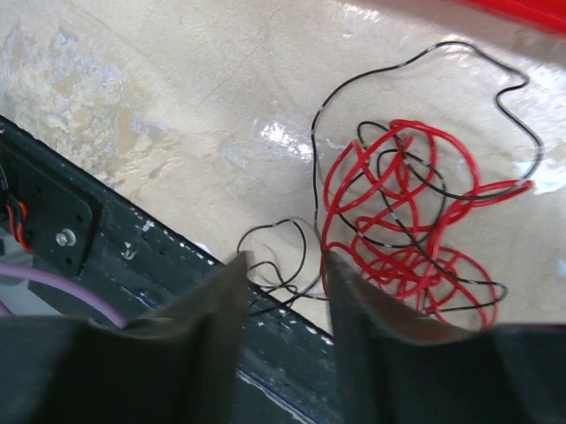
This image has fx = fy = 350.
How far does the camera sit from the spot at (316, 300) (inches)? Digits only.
8.5
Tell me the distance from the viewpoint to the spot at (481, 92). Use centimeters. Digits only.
15.8
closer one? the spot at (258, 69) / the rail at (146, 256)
spot at (258, 69)
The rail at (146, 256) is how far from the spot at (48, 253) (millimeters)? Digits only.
91
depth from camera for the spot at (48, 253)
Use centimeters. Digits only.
27.2
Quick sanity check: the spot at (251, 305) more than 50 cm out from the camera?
No.
